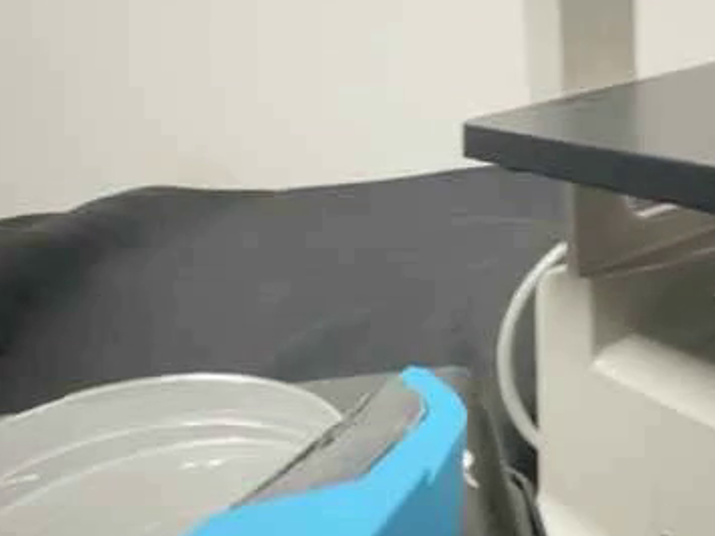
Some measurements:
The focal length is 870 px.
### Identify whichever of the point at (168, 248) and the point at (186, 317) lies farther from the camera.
the point at (168, 248)

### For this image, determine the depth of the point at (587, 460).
about 31.5cm

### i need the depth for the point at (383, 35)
about 100.6cm

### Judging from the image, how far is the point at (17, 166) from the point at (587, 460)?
about 97.2cm

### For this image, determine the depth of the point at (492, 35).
about 99.5cm

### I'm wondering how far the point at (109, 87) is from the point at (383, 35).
about 32.8cm

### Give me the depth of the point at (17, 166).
about 112.8cm

